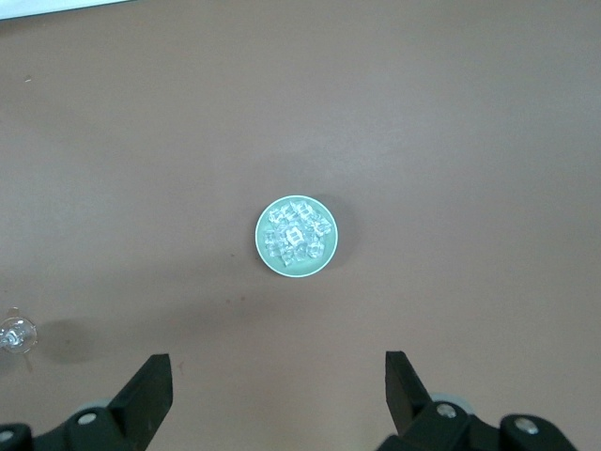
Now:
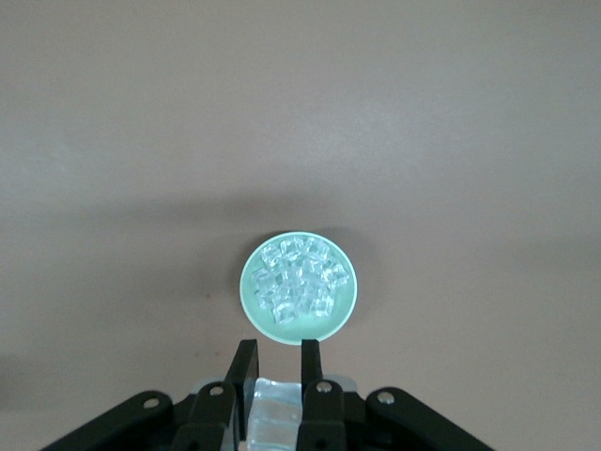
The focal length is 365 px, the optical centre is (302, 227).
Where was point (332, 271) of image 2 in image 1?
[320, 223]
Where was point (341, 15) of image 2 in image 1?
[305, 48]
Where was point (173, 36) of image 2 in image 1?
[193, 74]
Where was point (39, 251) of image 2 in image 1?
[109, 235]
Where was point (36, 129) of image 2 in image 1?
[103, 148]
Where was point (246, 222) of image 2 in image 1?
[255, 197]
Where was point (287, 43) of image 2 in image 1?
[271, 71]
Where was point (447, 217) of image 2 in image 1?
[398, 178]
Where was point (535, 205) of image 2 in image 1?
[460, 162]
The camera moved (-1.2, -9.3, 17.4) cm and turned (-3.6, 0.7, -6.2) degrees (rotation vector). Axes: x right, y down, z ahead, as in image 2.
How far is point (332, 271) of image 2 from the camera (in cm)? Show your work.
In image 1: (320, 223)
Lens distortion: small
Corrected for the turn = (320, 223) rotated by (3.6, -0.7, 6.2) degrees = (317, 202)
Disparity in y = 202 - 271 = -69 px
Pixels from centre = 202 - 227 = -25 px
Depth = (focal length * move down - pixels from centre * move ahead) / disparity = (365 * (-9.3) - (-25) * 17.4) / (-69) = (-3394.5 - (-435)) / (-69) = -2959.5 / (-69) = 42.9 cm
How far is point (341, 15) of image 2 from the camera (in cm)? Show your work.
In image 1: (305, 48)
Lens distortion: small
Corrected for the turn = (305, 48) rotated by (3.6, -0.7, 6.2) degrees = (322, 20)
Disparity in x = 322 - 341 = -19 px
Pixels from centre = 322 - 302 = 20 px
Depth = (focal length * move right - pixels from centre * move ahead) / disparity = (365 * (-1.2) - 20 * 17.4) / (-19) = (-438 - 348) / (-19) = -786 / (-19) = 41.4 cm
